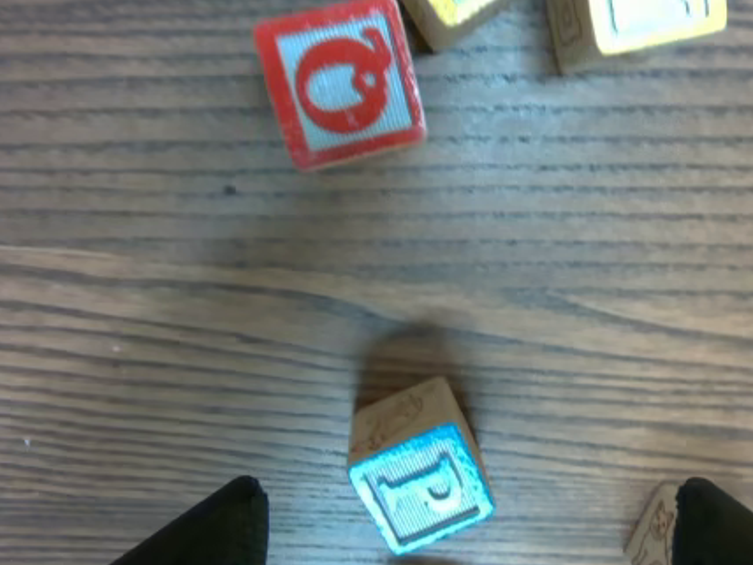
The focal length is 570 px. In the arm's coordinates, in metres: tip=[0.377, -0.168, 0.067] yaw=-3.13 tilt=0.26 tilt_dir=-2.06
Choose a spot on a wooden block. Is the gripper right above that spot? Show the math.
Wooden block: pixel (338, 66)
Where the gripper would land: (431, 383)
Error right in the picture ≈ -0.020 m
Error up in the picture ≈ 0.075 m
Picture right, in the arm's axes = (cos(yaw), sin(yaw)) = (cos(-3.13), sin(-3.13)) = (-1.000, -0.012)
Picture up, in the arm's axes = (-sin(yaw), cos(yaw)) = (0.012, -1.000)
Move = error right × picture right + error up × picture up = -0.020 × (-1.000, -0.012) + 0.075 × (0.012, -1.000) = (0.021, -0.075) m
Target = tip + move = (0.377, -0.168) + (0.021, -0.075) = (0.398, -0.243) m
Length of the move = √(0.021² + (-0.075)²) = 0.078 m
Lined up (within 0.02 m)? 0.078 ≥ 0.02, so no
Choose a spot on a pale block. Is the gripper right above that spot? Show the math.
Pale block: pixel (611, 23)
Where the gripper would land: (431, 383)
Error right in the picture ≈ 0.036 m
Error up in the picture ≈ 0.086 m
Picture right, in the arm's axes = (cos(yaw), sin(yaw)) = (cos(-3.13), sin(-3.13)) = (-1.000, -0.012)
Picture up, in the arm's axes = (-sin(yaw), cos(yaw)) = (0.012, -1.000)
Move = error right × picture right + error up × picture up = 0.036 × (-1.000, -0.012) + 0.086 × (0.012, -1.000) = (-0.035, -0.086) m
Target = tip + move = (0.377, -0.168) + (-0.035, -0.086) = (0.342, -0.254) m
Length of the move = √((-0.035)² + (-0.086)²) = 0.093 m
Lined up (within 0.02 m)? 0.093 ≥ 0.02, so no
